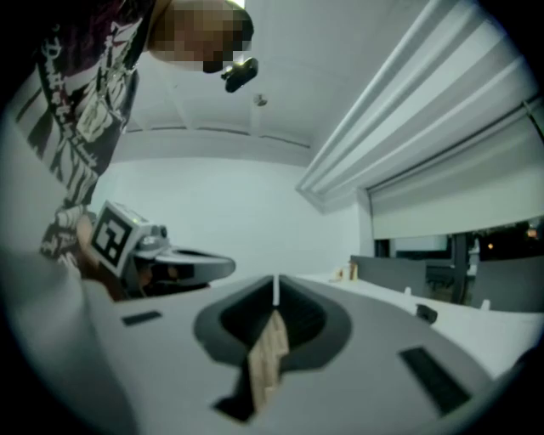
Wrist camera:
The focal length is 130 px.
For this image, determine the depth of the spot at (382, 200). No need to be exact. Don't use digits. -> One hundred nineteen centimetres.
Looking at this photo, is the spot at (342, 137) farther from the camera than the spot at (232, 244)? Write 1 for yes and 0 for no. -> 0
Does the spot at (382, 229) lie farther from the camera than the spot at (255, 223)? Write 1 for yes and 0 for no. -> 0
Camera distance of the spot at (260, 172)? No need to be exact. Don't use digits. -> Two hundred twelve centimetres.
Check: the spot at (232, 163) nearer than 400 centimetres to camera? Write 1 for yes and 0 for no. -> 1
